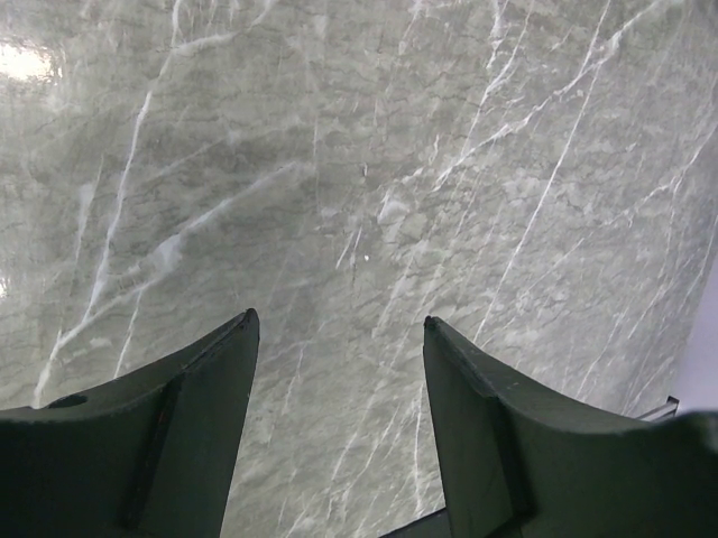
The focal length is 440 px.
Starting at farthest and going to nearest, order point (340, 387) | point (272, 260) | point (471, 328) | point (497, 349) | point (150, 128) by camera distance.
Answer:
1. point (497, 349)
2. point (471, 328)
3. point (340, 387)
4. point (272, 260)
5. point (150, 128)

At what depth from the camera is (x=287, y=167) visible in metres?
0.241

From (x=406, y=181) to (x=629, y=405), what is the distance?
51.7 centimetres

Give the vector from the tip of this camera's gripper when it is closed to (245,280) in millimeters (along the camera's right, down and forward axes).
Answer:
(-57, -13, 98)

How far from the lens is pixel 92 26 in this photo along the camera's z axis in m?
0.179

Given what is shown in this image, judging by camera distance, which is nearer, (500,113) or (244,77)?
(244,77)

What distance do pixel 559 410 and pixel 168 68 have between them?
0.683 ft

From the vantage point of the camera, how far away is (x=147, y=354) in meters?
0.230

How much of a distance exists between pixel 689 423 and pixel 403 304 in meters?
0.282

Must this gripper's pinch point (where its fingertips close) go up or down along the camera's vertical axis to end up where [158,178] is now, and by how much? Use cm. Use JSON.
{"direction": "up", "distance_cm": 6.2}

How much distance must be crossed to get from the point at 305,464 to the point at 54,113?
0.845ft

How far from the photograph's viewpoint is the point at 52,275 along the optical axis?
0.197 metres

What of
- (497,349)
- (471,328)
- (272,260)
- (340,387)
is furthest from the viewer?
(497,349)

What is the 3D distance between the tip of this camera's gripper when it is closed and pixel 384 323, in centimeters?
16.5

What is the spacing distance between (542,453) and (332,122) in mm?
223

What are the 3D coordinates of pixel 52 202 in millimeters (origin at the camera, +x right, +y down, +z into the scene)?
(-133, -30, 189)

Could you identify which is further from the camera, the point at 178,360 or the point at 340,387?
the point at 340,387

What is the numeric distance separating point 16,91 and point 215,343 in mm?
147

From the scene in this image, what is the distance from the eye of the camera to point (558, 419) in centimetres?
6.6

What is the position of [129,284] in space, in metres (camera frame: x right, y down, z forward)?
(-0.112, 0.006, 0.215)

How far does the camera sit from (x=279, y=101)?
22.9 centimetres

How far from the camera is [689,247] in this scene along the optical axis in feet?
1.807

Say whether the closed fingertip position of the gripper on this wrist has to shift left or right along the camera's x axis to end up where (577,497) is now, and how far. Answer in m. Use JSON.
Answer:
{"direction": "right", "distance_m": 0.033}

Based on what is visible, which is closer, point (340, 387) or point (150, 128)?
point (150, 128)

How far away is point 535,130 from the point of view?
33.8 cm

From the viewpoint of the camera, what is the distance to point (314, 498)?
0.325 m

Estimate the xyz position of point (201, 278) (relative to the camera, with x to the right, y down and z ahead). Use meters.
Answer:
(-0.083, 0.004, 0.233)
